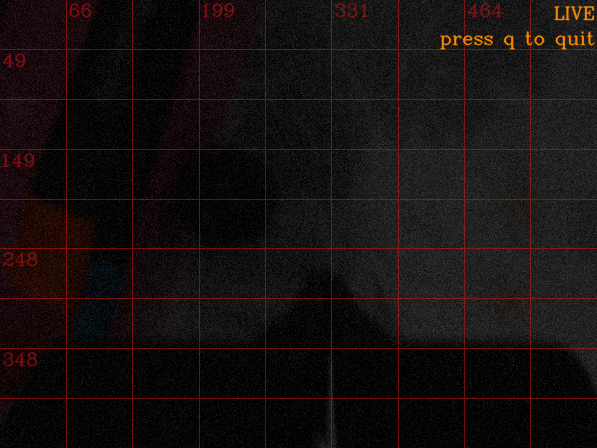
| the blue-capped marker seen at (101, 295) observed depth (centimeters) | 12.7 |
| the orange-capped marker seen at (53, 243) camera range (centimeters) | 13.2 |
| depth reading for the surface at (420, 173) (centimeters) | 14.0 |
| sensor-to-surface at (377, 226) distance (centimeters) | 14.6 |
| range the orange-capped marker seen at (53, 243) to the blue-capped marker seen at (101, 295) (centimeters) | 2.4 |
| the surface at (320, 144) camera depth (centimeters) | 14.1 |
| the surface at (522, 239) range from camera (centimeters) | 14.0 |
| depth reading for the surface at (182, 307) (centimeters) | 16.2 |
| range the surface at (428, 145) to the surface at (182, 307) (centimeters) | 11.2 |
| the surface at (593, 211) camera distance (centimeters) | 13.5 |
